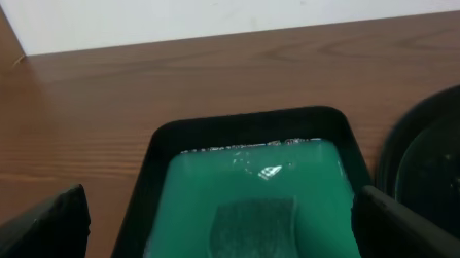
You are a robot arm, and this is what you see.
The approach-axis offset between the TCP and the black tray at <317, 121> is 20.8 cm.
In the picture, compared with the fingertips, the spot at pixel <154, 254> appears lower.
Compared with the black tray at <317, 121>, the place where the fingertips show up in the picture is lower.
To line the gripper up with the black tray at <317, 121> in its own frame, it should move 9.6 cm right and 10.5 cm down.
